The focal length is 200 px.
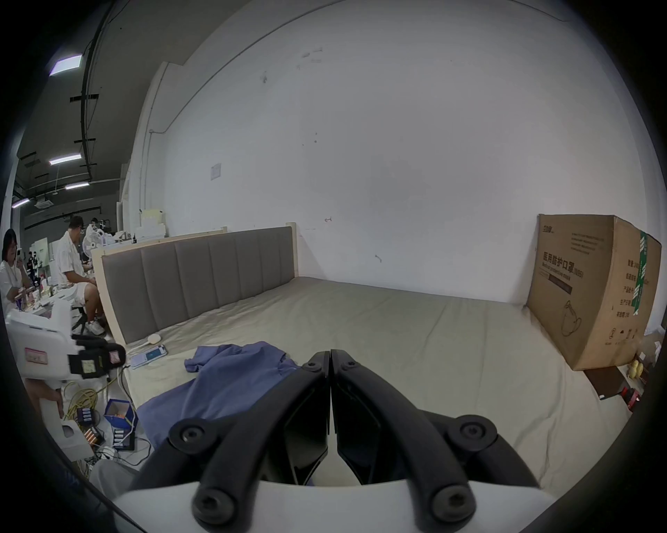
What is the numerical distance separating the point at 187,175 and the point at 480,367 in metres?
3.409

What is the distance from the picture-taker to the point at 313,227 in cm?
131.9

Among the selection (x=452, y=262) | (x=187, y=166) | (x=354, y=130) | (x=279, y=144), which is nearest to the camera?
(x=452, y=262)

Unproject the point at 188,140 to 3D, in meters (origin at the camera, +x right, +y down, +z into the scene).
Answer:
(-2.159, -1.885, 2.003)

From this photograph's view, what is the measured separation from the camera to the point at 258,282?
1.091 metres

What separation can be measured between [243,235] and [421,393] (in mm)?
1025

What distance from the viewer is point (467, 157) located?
2.544ft

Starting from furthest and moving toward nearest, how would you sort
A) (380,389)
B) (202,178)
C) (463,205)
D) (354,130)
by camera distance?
(202,178) → (354,130) → (463,205) → (380,389)

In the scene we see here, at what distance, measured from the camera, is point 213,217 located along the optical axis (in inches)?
74.36

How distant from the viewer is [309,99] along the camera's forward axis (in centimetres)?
109.6

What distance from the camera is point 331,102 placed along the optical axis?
103.7 centimetres

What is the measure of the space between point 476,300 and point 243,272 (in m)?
1.261

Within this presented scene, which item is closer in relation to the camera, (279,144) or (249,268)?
(249,268)

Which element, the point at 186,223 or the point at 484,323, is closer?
the point at 484,323

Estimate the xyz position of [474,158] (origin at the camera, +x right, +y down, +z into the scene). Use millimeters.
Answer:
(734, -568, 757)

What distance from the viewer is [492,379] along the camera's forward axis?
364 mm

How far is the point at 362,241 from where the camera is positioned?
117.7cm

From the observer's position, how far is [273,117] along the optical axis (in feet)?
4.142

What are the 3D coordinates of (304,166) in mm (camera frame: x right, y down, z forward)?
(-205, -700, 1246)

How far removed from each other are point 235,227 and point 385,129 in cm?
153.1

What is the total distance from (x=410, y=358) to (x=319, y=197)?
108.1cm

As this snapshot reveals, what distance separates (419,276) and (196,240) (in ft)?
3.782
